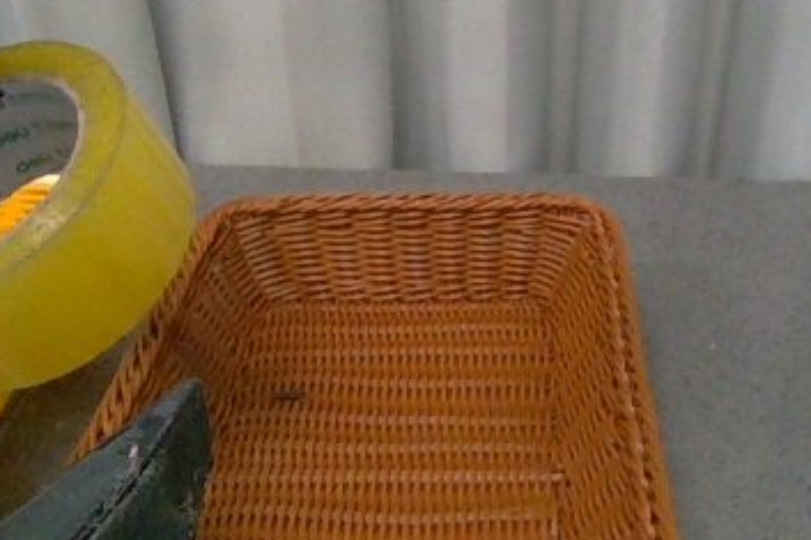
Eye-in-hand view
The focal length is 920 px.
Advance the TCP 84 millimeters along its approach direction: would it remain short of the tape at pixel (35, 242)? Yes or no?
Answer:
yes
How should I move, left or right, to get my gripper in line with the tape at pixel (35, 242)?
Answer:
left
